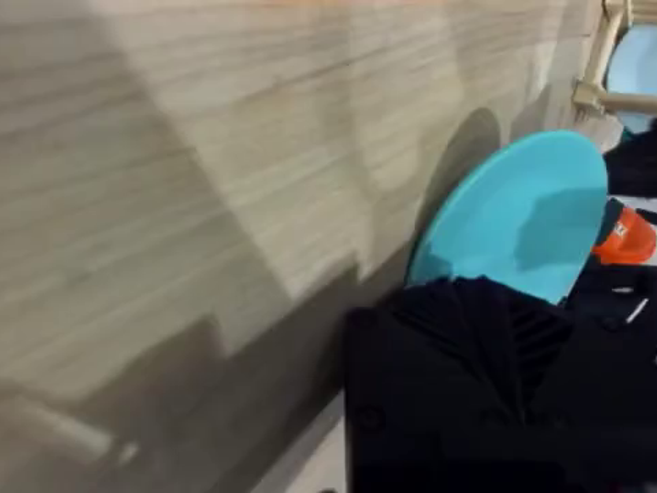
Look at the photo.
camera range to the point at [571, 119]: 394mm
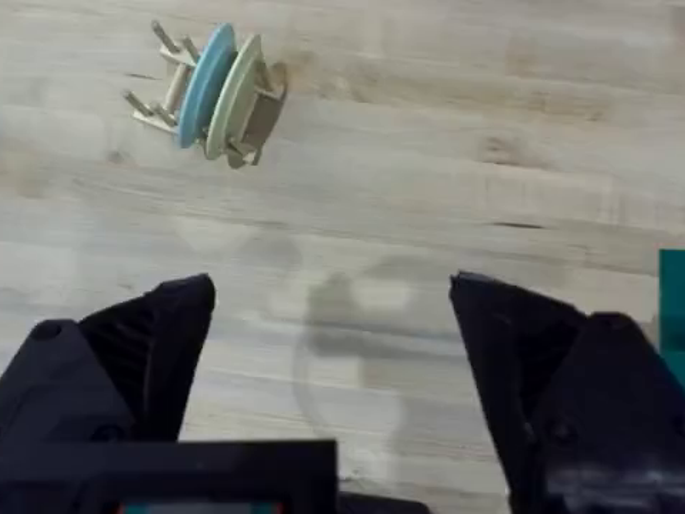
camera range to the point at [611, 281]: 516mm
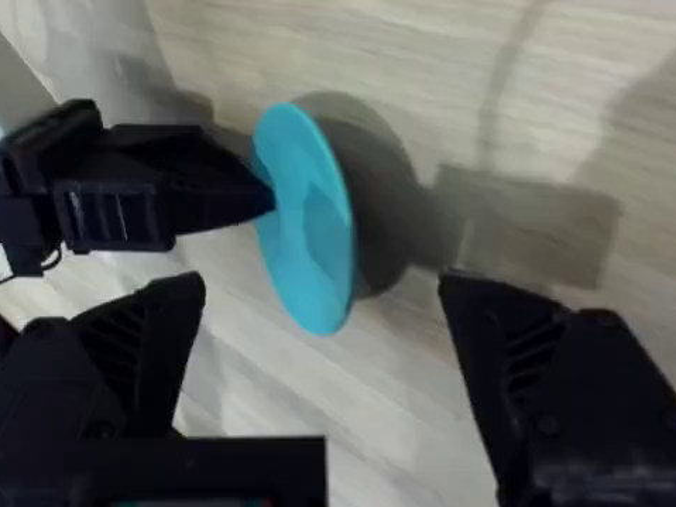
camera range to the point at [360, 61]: 234mm
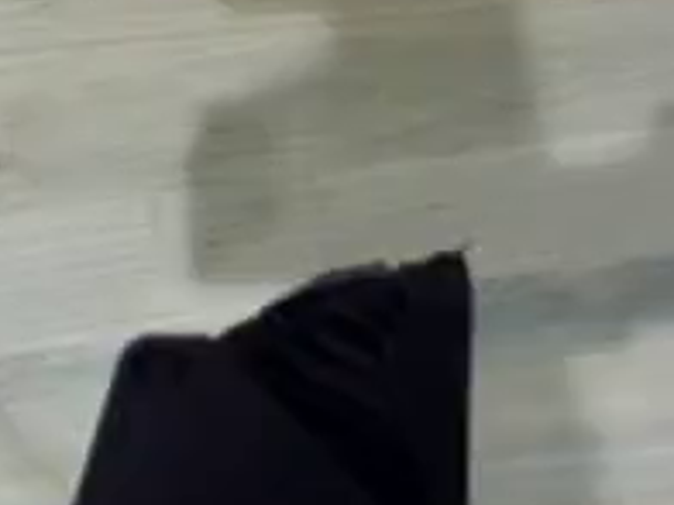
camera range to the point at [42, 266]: 428mm
